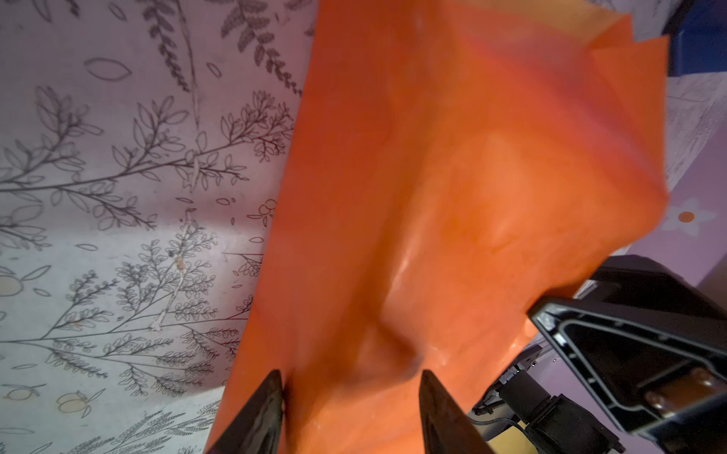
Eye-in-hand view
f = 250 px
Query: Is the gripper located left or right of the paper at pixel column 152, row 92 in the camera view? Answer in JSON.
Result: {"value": "right"}
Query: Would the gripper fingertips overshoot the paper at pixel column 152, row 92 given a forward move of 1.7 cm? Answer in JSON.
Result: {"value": false}
